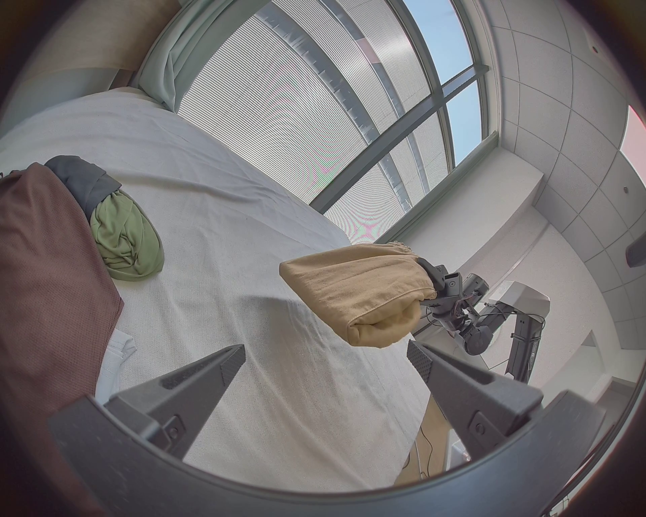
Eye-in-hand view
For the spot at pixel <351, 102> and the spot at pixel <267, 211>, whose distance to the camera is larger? The spot at pixel <351, 102>
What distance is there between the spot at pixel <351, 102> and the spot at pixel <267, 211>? 1.097 meters
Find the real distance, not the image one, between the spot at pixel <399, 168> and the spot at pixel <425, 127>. 0.504 meters
